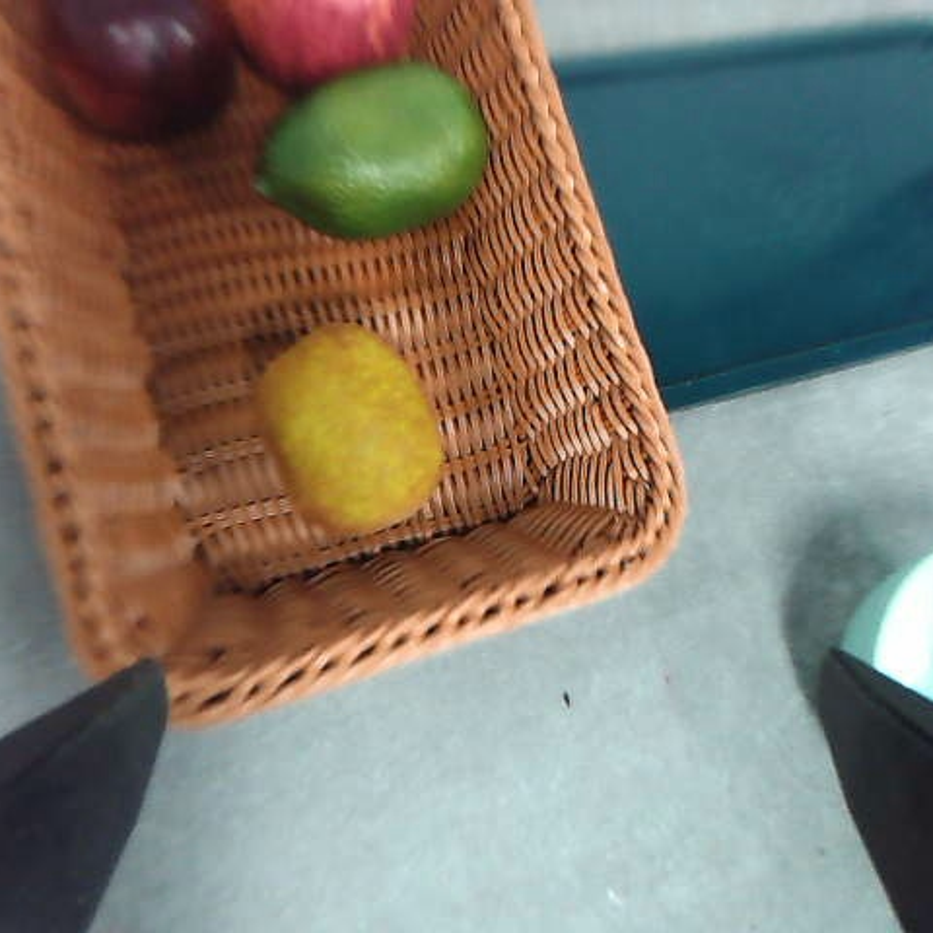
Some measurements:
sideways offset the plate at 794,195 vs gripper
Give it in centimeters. Just about 13.7 cm to the right.
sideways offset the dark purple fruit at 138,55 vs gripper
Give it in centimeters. Just about 11.6 cm to the left.
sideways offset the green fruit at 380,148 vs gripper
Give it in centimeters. Just about 4.1 cm to the left.
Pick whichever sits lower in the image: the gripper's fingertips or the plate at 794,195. The gripper's fingertips are lower in the image.
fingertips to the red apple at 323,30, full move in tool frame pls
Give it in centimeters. It's 5.9 cm to the left, 10.5 cm up and 22.7 cm forward.
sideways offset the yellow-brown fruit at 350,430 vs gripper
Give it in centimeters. Just about 4.7 cm to the left.
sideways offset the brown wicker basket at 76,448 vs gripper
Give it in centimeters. Just about 12.3 cm to the left.
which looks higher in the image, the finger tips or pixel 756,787 The finger tips are higher in the image.
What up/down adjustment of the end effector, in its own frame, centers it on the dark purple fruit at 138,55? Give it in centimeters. It's 9.5 cm up.
